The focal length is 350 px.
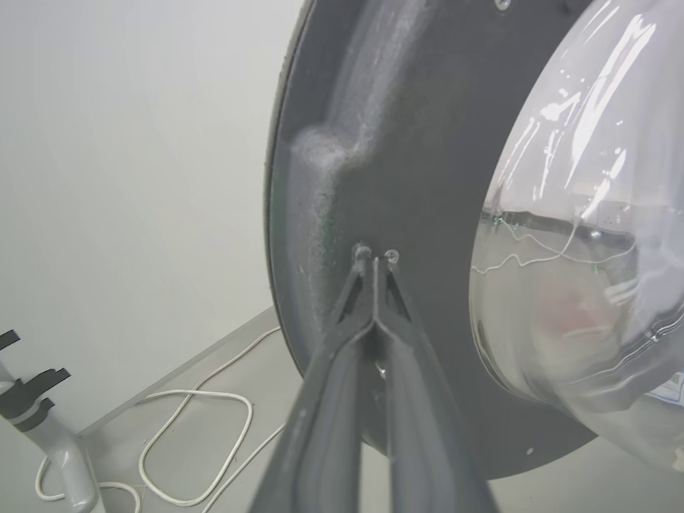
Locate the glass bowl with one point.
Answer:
(613, 236)

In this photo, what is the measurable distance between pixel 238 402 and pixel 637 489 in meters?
0.79

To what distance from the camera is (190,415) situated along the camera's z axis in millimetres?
858

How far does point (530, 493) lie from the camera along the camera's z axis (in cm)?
51.5

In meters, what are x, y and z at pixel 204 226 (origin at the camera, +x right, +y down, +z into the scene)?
(-0.339, -0.076, 0.904)

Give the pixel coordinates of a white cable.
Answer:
(194,399)

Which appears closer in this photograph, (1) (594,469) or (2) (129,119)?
(1) (594,469)

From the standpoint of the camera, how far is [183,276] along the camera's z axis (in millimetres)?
923

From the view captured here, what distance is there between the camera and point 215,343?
1.03 m

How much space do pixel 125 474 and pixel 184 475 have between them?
14.0 centimetres

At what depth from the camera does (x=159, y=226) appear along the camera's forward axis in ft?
2.79

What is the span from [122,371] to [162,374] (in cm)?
9.4

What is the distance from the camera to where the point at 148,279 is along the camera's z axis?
34.54 inches

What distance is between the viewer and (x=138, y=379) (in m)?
0.94

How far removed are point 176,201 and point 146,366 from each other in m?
0.43

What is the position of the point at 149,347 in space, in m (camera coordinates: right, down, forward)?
(-0.478, 0.227, 0.930)

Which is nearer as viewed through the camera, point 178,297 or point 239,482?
point 239,482

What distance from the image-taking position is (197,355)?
101.3 centimetres

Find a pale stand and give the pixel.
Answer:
(21, 399)
